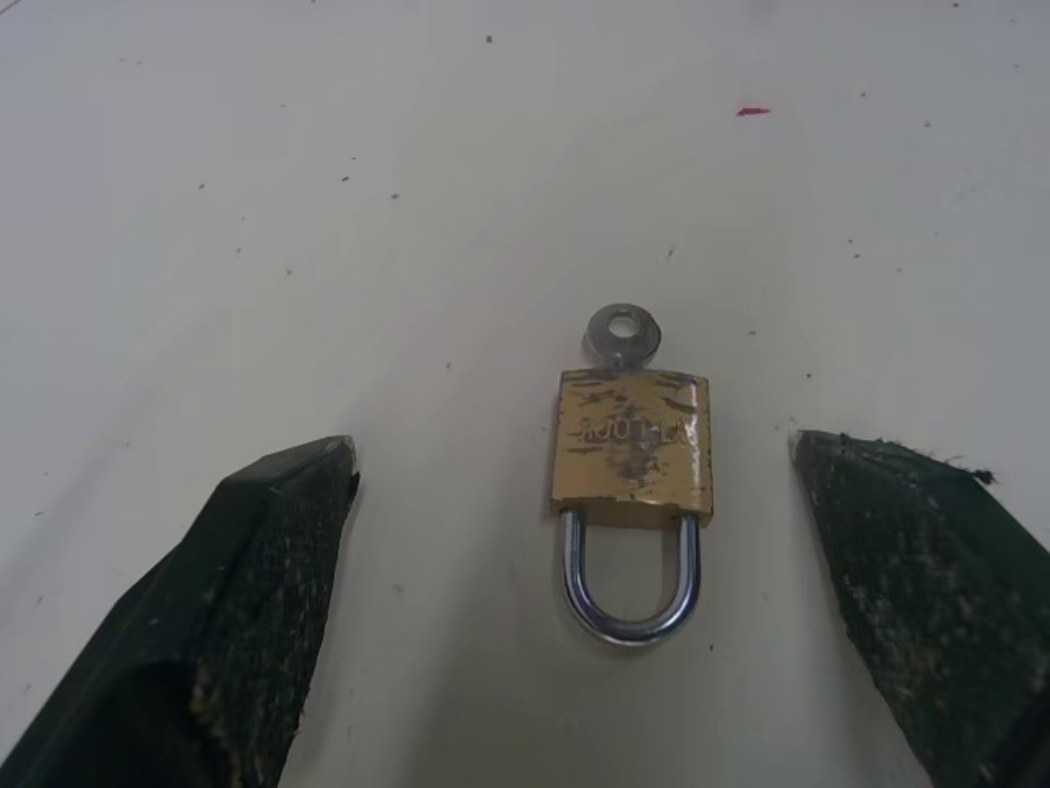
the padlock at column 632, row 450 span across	23 mm
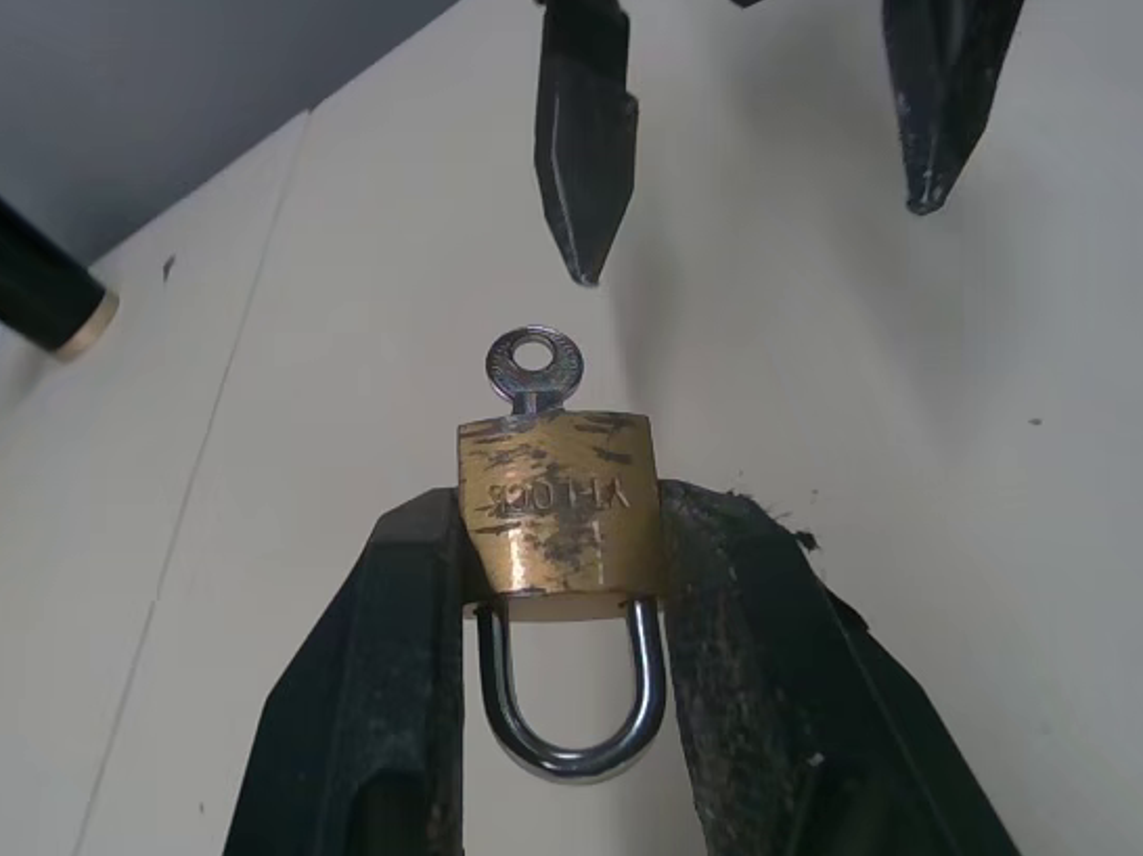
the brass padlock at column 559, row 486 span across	20 mm
